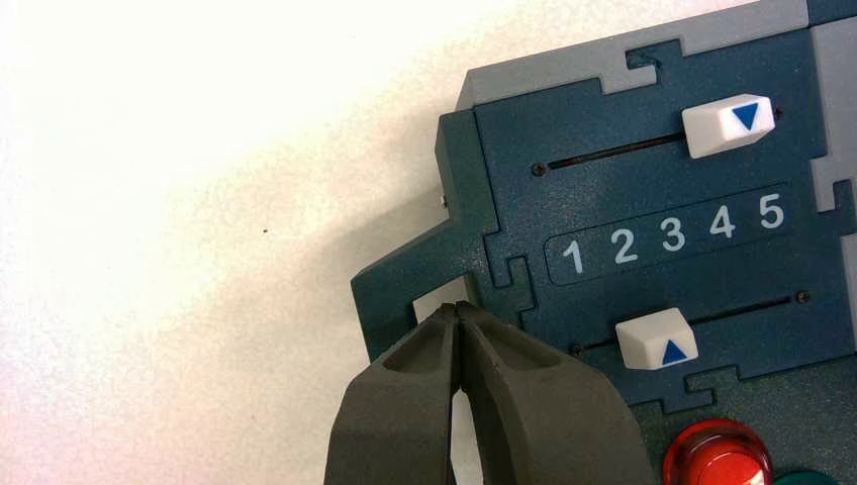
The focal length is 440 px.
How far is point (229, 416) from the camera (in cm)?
21.2
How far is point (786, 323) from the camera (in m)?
0.137
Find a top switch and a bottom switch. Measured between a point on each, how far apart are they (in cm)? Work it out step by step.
Top switch: pixel (727, 123), depth ≈ 12.0 cm
Bottom switch: pixel (656, 335), depth ≈ 12.7 cm
Gap in the image plane ≈ 6.3 cm
Depth gap = 12.7 − 12.0 = 0.7 cm
Distance = √(gap in the image plane² + depth gap²) = √(6.3² + 0.7²) = 6.3 cm
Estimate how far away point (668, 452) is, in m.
0.141
